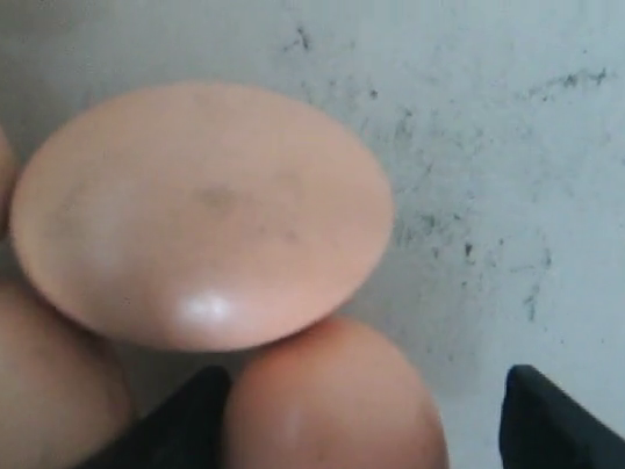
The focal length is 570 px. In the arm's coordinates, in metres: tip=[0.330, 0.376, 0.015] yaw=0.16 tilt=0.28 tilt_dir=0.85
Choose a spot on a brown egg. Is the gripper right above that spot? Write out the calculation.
Brown egg: pixel (338, 446)
Going straight down, the gripper lands at: (367, 406)
Gap right in the picture ≈ -0.013 m
Gap up in the picture ≈ 0.009 m (as if seen from straight overhead; perspective puts the point's pixel below the landing spot)
Picture right, in the arm's axes = (cos(yaw), sin(yaw)) = (cos(0.16), sin(0.16)) = (0.987, 0.159)
Picture up, in the arm's axes = (-sin(yaw), cos(yaw)) = (-0.159, 0.987)
Move = gap right × picture right + gap up × picture up = -0.013 × (0.987, 0.159) + 0.009 × (-0.159, 0.987) = (-0.014, 0.007) m
New position = tip + move = (0.330, 0.376) + (-0.014, 0.007) = (0.316, 0.383) m
Distance to move = √((-0.014)² + 0.007²) = 0.016 m
Lined up (within 0.02 m)? 0.016 < 0.02, so yes
